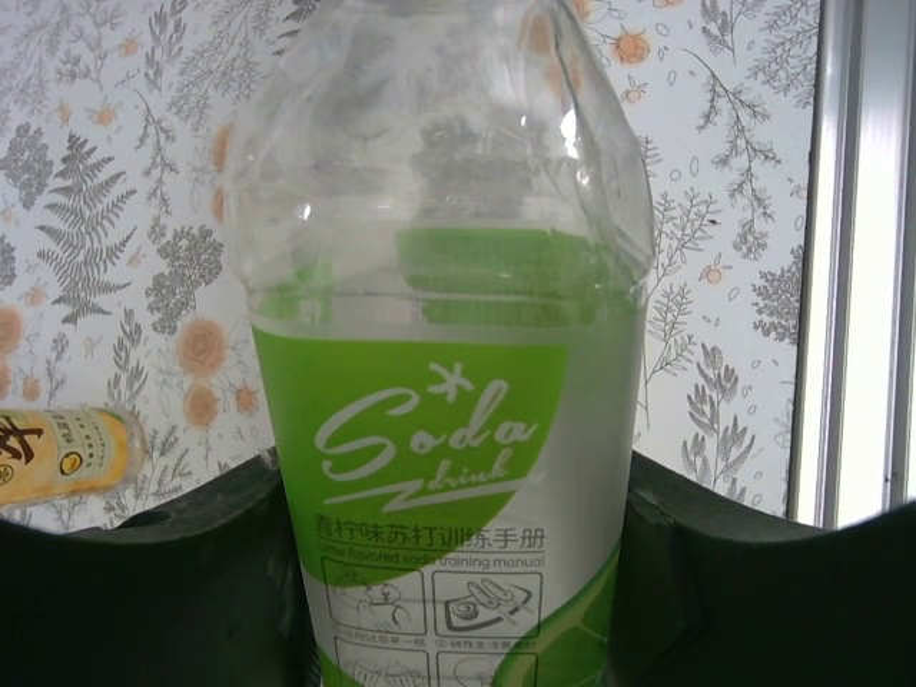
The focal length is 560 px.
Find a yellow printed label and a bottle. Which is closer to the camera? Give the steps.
Yellow printed label: at (55, 451), depth: about 33.6 cm
Bottle: at (411, 421), depth: about 6.9 cm
Depths: 6.9 < 33.6
Closer: bottle
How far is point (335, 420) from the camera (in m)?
0.071
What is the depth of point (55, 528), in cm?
42.5
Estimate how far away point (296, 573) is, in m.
0.090
